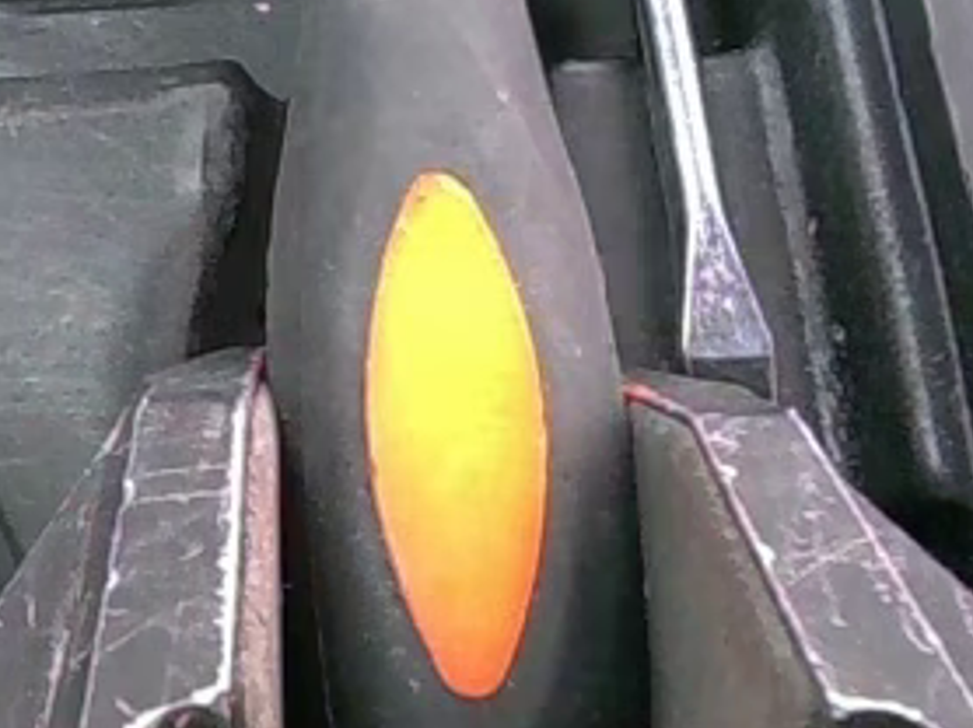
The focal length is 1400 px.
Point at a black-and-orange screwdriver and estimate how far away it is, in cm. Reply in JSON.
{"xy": [449, 411], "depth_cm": 8.4}
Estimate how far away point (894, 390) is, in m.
0.109
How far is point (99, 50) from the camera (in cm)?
13.2
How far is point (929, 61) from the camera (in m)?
0.109
